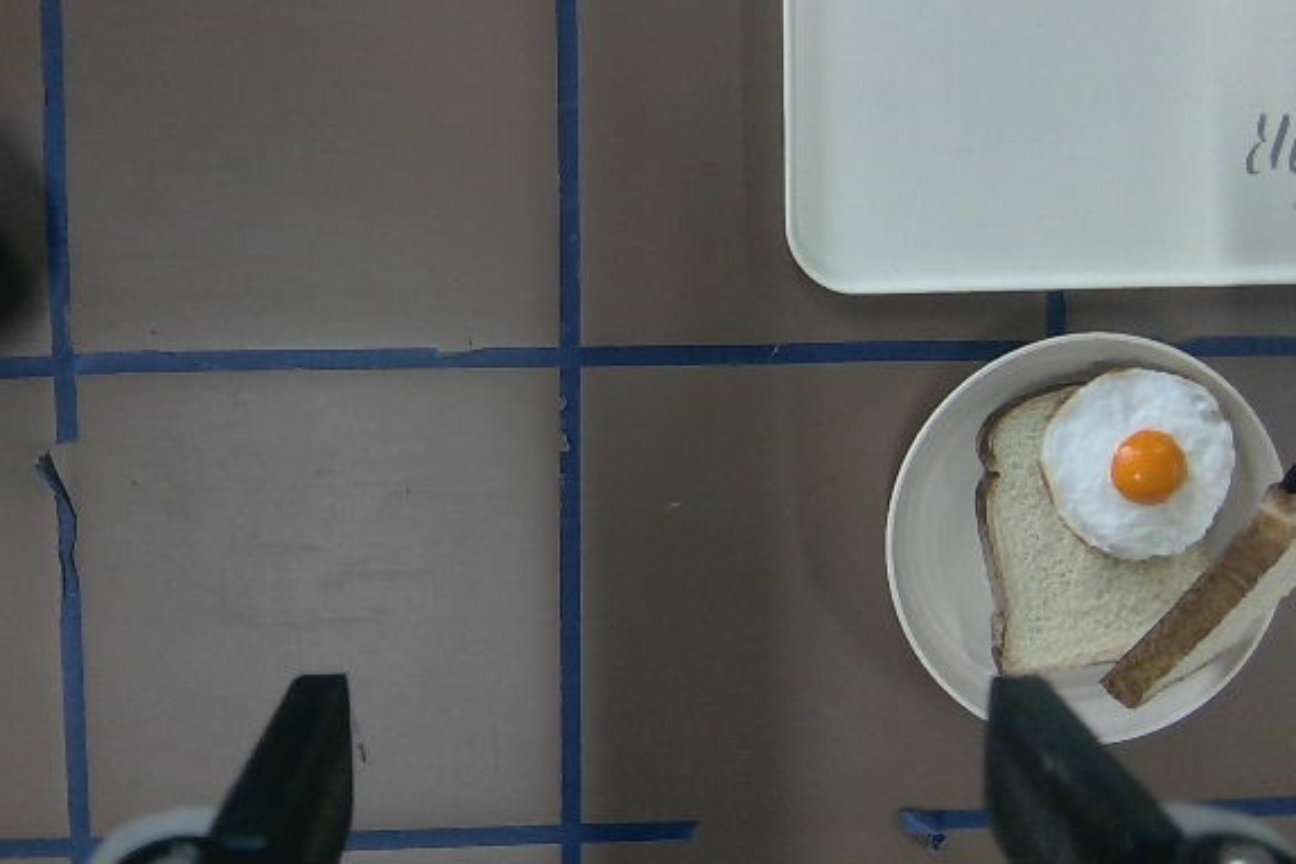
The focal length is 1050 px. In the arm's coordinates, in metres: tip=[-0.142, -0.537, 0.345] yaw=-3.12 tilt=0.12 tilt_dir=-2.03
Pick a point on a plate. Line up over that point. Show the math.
Plate: pixel (931, 542)
Where the gripper would land: (574, 438)
Error right in the image ~ 0.172 m
Error up in the image ~ -0.054 m
Image right, in the arm's axes = (cos(yaw), sin(yaw)) = (cos(-3.12), sin(-3.12)) = (-1.000, -0.022)
Image up, in the arm's axes = (-sin(yaw), cos(yaw)) = (0.022, -1.000)
Move = error right * image right + error up * image up = 0.172 * (-1.000, -0.022) + (-0.054) * (0.022, -1.000) = (-0.173, 0.050) m
Goal = tip + move = (-0.142, -0.537) + (-0.173, 0.050) = (-0.315, -0.487) m
Length of the move = sqrt((-0.173)**2 + 0.050**2) = 0.180 m
Lined up already (within 0.02 m)? 0.180 >= 0.02, so no
